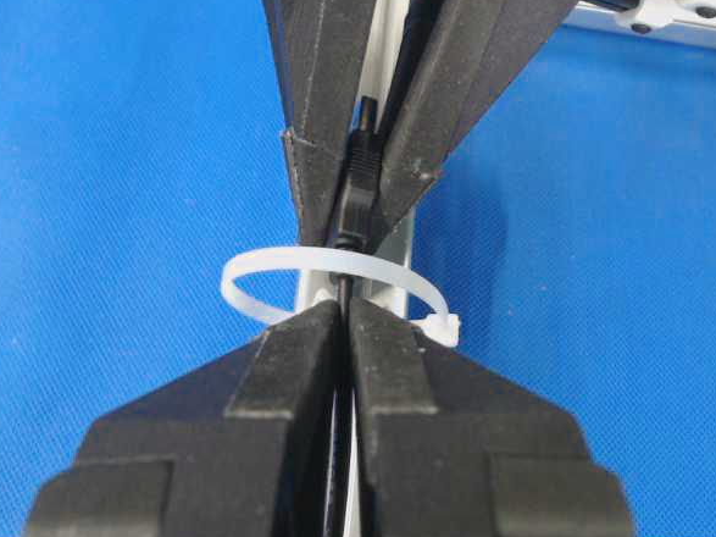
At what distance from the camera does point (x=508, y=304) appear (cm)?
24.2 cm.
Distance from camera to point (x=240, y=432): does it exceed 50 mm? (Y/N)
Y.
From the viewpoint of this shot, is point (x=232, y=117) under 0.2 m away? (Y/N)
N.
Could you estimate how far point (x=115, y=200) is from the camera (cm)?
24.2 cm.
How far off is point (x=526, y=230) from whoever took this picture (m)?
0.254 m.
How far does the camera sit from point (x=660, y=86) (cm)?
28.6 cm.
